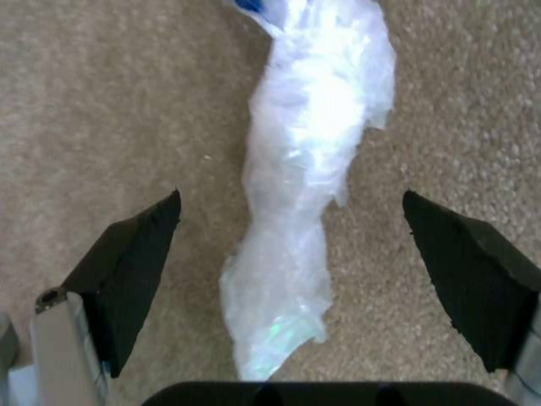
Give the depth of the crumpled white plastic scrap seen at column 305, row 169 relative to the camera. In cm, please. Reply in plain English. In camera coordinates, the crumpled white plastic scrap seen at column 305, row 169 has a depth of 11.7 centimeters.
